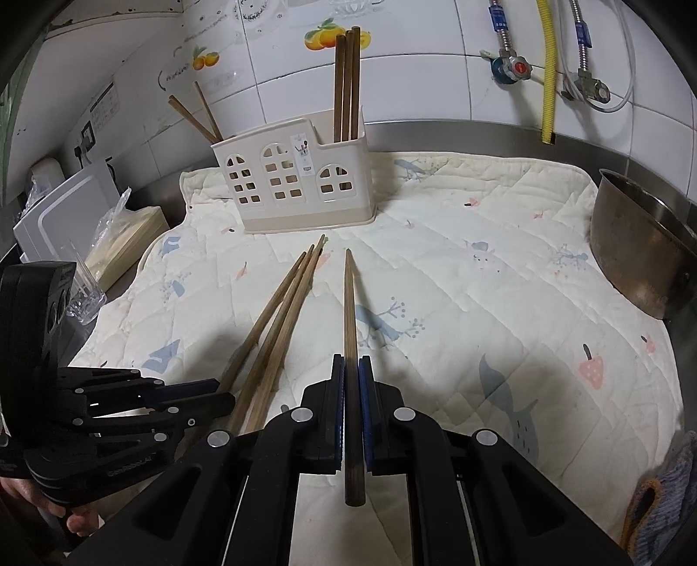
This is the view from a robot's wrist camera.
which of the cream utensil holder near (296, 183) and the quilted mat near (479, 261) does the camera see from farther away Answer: cream utensil holder
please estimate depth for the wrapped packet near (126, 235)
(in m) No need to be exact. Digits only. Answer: 0.41
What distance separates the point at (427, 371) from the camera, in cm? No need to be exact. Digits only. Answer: 16
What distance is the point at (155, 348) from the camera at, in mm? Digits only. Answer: 221
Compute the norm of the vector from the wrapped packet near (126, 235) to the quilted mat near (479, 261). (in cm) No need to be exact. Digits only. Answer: 62
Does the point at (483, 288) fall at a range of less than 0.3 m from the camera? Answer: Yes
